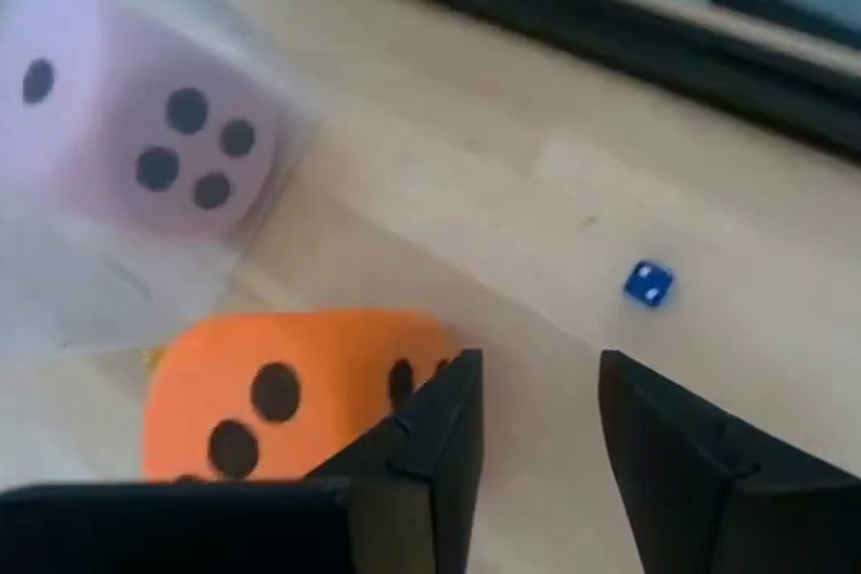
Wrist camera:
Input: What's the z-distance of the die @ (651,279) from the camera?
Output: It's roughly 18.4 cm from the lens.
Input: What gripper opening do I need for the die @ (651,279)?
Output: About 1.4 cm across.
